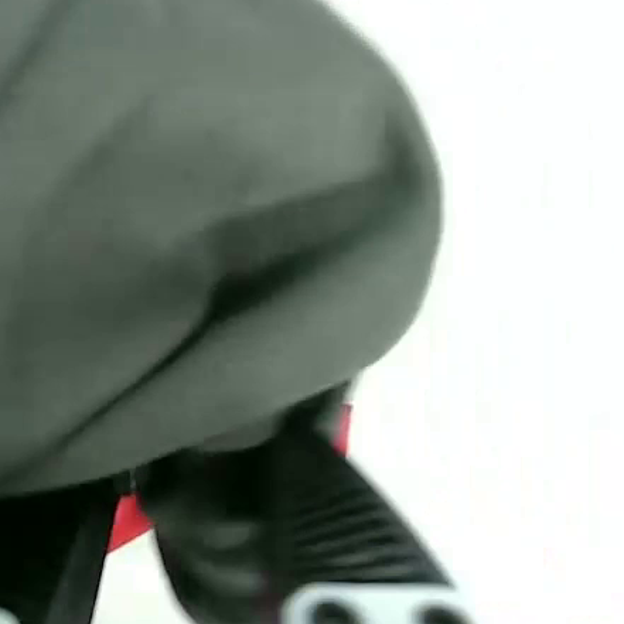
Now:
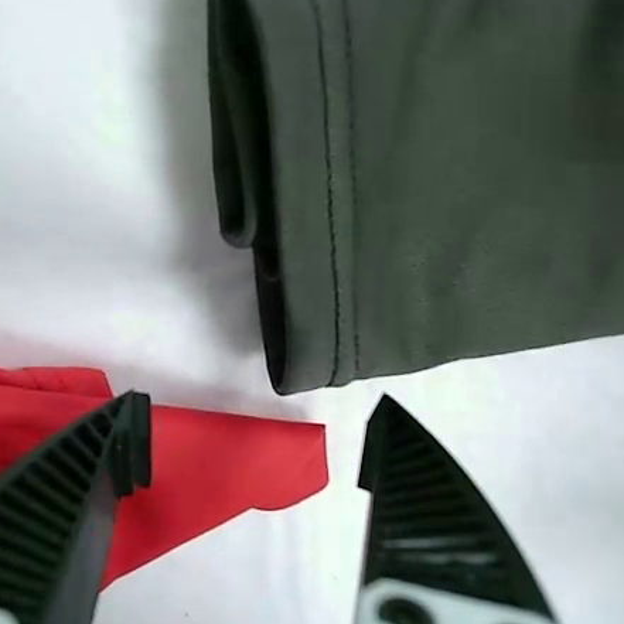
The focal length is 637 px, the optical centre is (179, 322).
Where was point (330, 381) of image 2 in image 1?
moved
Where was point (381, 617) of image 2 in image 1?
on the gripper
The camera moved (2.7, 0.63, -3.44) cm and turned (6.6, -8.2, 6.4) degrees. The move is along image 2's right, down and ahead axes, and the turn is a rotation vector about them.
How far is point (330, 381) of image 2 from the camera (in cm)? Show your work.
Same point in image 1: it moved, so can't triangulate
Depth by eye ~ 15.2 cm
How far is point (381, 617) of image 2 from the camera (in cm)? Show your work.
Same point in image 1: it moves with the camera, so can't triangulate
Depth by eye ~ 7.4 cm
